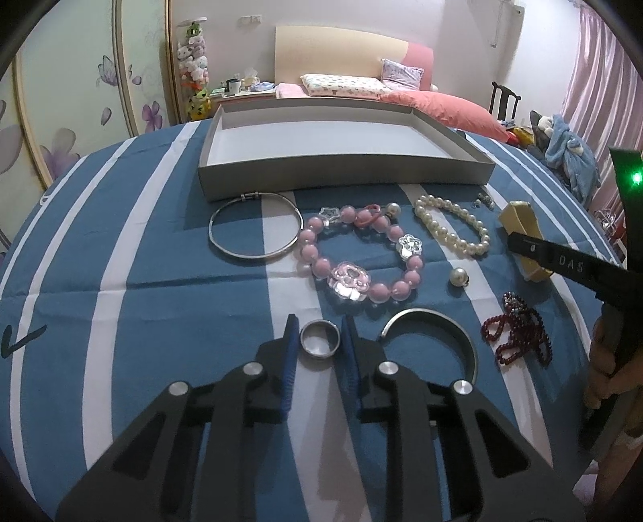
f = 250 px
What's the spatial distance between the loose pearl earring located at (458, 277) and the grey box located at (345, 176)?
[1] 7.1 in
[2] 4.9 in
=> 2
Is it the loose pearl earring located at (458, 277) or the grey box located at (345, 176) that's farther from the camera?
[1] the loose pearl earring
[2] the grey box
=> 2
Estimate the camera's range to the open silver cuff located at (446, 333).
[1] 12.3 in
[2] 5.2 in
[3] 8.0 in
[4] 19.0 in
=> 2
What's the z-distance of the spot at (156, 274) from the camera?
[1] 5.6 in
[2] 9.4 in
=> 1
